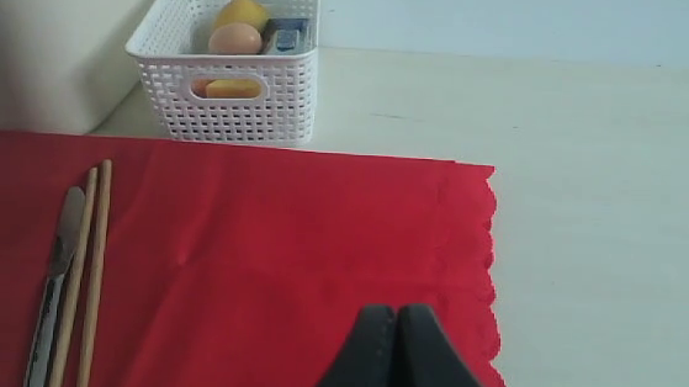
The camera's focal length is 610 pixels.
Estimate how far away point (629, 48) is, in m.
0.657
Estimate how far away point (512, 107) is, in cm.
58.9
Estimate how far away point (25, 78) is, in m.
0.476
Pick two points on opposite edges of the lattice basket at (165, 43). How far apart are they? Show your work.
True span ≈ 14.7 cm
Edge pixels: (127, 49), (315, 57)
Span in the image = √((315 - 127)² + (57 - 49)²) = 188 px
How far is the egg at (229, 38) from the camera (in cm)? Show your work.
True span ≈ 4.9 cm
Edge pixels: (210, 38), (260, 38)
Span in the image = 260 - 210 = 50 px
Depth = focal length × true span / span in the image = 610 × 4.9 / 50 = 59.8 cm
